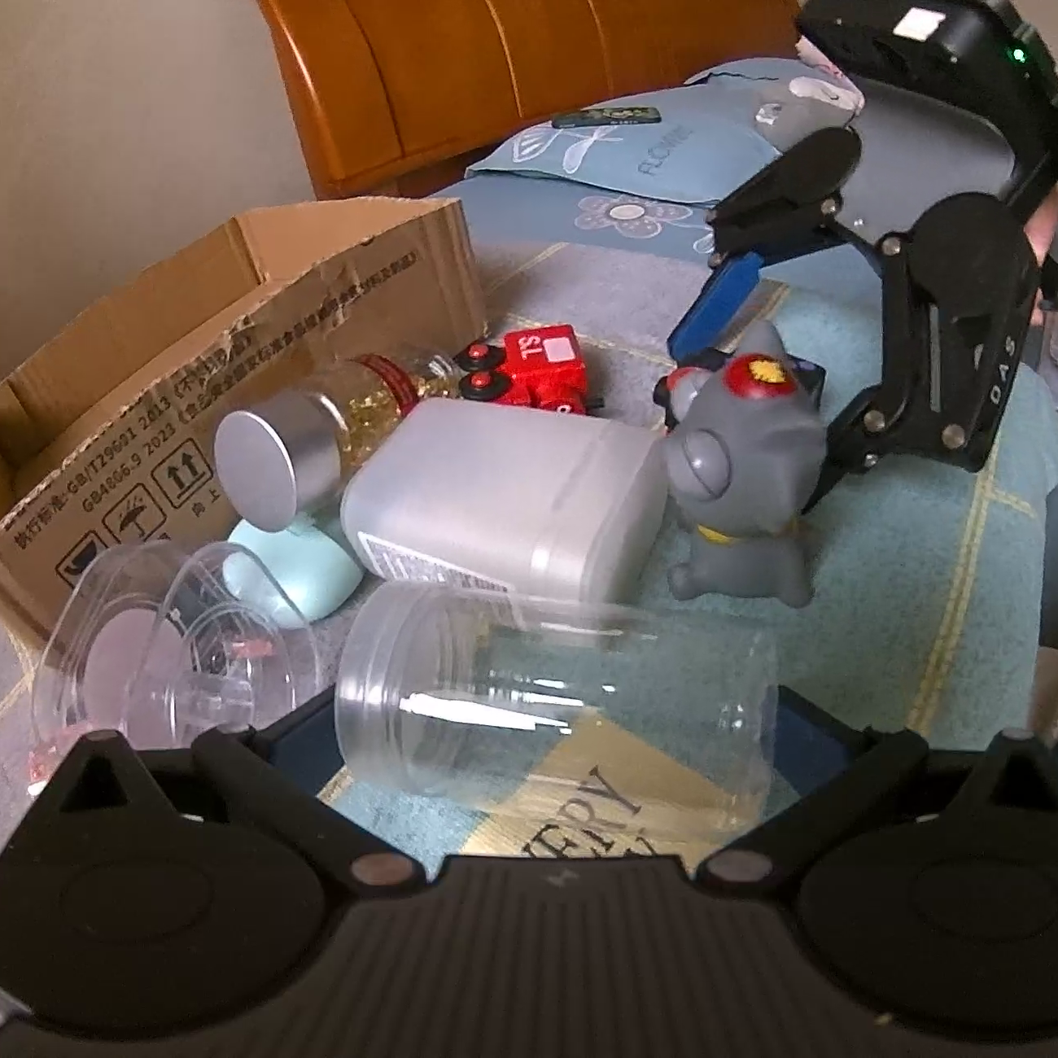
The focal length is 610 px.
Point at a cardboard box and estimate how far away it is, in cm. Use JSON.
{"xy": [86, 453], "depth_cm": 15.0}
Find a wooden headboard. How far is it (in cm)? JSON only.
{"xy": [398, 89], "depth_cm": 66.9}
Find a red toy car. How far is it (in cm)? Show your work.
Position in the image: (538, 369)
Edges: (460, 384), (585, 367)
Apparent span = √((585 − 460)² + (384 − 367)²) = 126 px
Actual span ≈ 4.7 cm
Depth = focal length × actual span ÷ apparent span = 610 × 4.7 ÷ 126 = 22.8 cm
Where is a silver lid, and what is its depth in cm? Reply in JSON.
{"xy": [276, 449], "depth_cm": 15.6}
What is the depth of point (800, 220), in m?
0.196
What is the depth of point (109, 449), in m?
0.157
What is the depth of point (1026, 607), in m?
0.154
